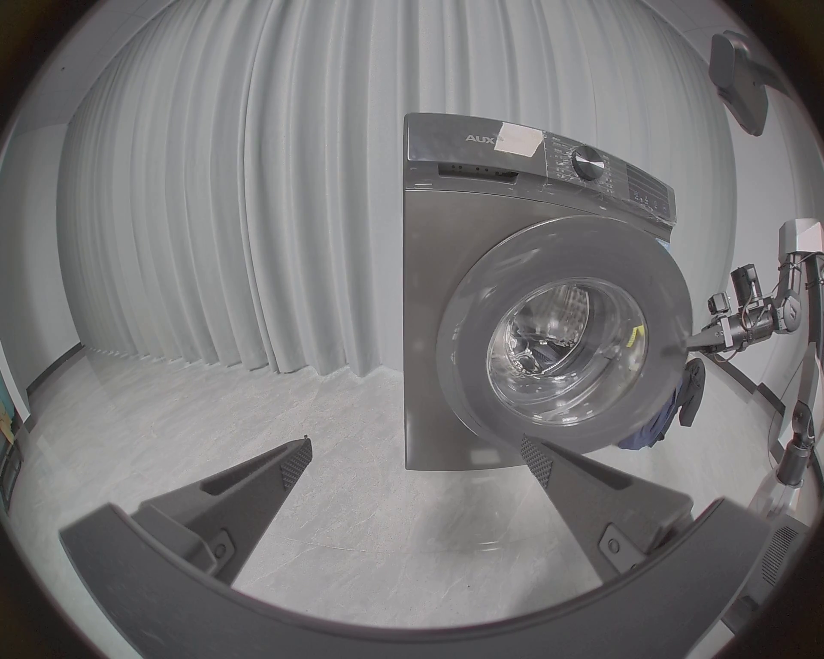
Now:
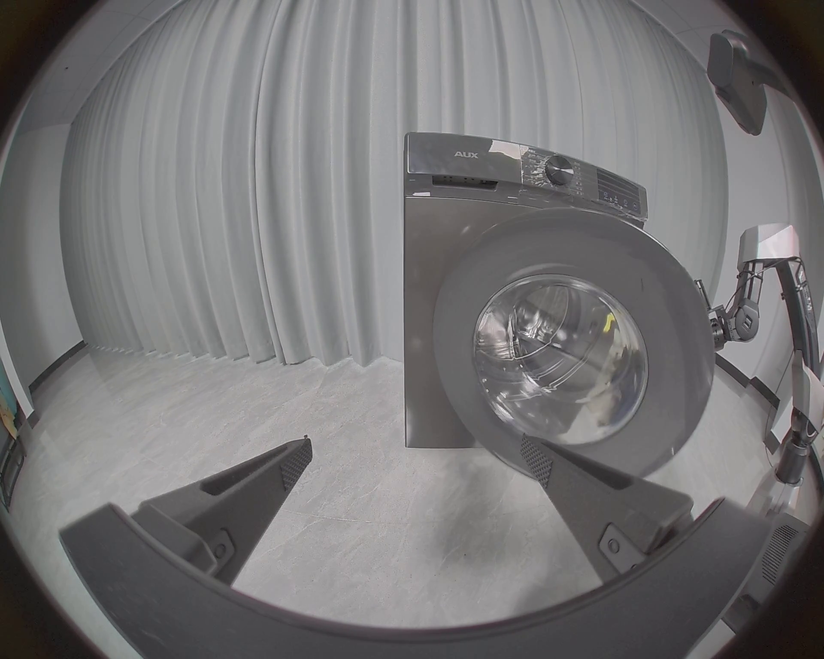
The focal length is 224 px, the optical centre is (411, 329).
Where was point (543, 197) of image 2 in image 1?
[570, 194]
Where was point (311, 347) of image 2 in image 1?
[306, 355]
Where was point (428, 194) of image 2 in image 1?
[431, 186]
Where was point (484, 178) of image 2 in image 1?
[501, 168]
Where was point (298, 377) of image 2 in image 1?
[292, 387]
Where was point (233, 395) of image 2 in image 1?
[224, 406]
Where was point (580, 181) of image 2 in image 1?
[610, 177]
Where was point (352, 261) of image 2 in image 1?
[348, 264]
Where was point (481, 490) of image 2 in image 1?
[487, 516]
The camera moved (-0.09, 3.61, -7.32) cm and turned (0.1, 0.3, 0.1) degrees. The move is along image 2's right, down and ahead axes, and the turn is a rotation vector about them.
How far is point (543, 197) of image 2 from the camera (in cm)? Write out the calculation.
In image 1: (570, 194)
Lens distortion: too large to triangulate
Depth ≈ 35.2 cm
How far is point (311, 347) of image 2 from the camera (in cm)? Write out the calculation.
In image 1: (306, 355)
Lens distortion: small
Corrected for the turn = (306, 355) rotated by (-0.1, -0.3, -0.1) degrees = (305, 356)
Disparity in y = 356 - 347 = 9 px, too small to triangulate
Depth ≈ 112.9 cm
